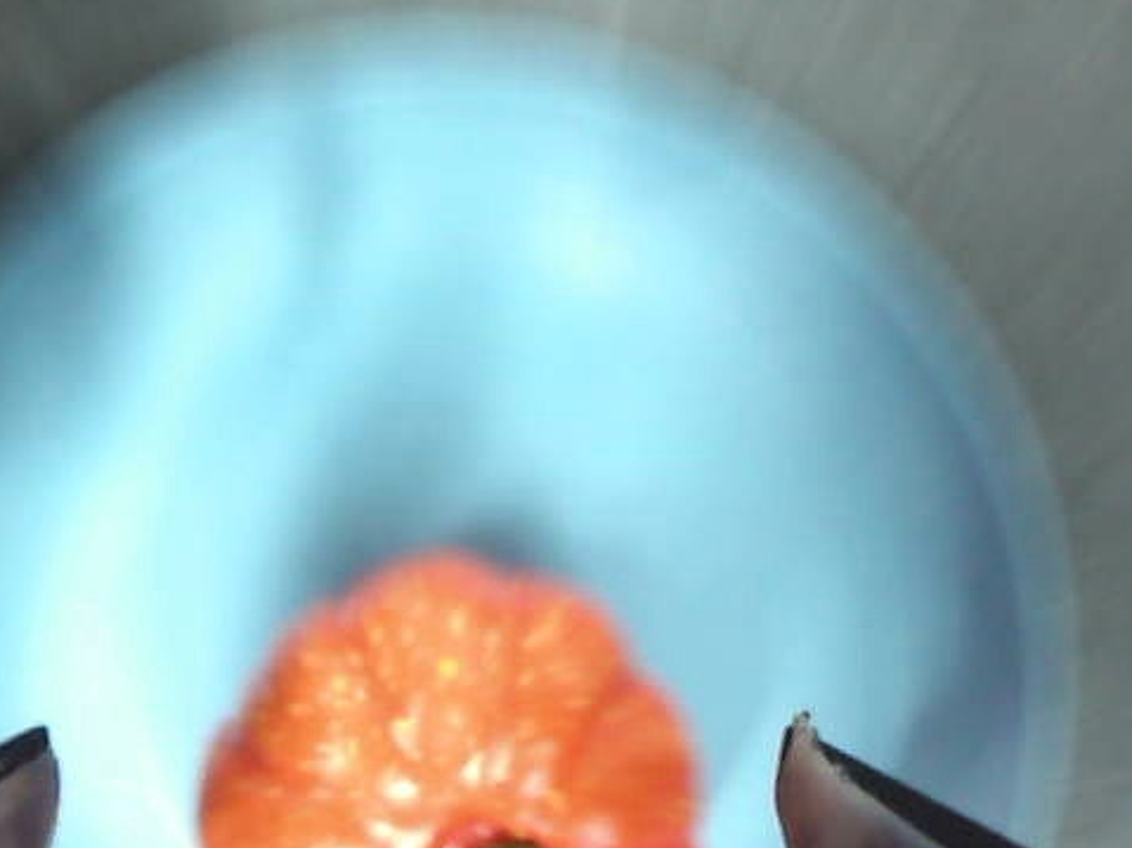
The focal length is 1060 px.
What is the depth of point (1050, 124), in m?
0.207
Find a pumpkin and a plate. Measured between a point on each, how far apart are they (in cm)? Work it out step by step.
Pumpkin: pixel (457, 811), depth ≈ 14.5 cm
Plate: pixel (426, 343), depth ≈ 20.3 cm
Gap in the image plane ≈ 7.5 cm
Depth gap = 20.3 − 14.5 = 5.8 cm
Straight-line distance = √(gap in the image plane² + depth gap²) = √(7.5² + 5.8²) = 9.5 cm
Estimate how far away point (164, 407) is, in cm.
20.1
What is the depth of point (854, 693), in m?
0.198
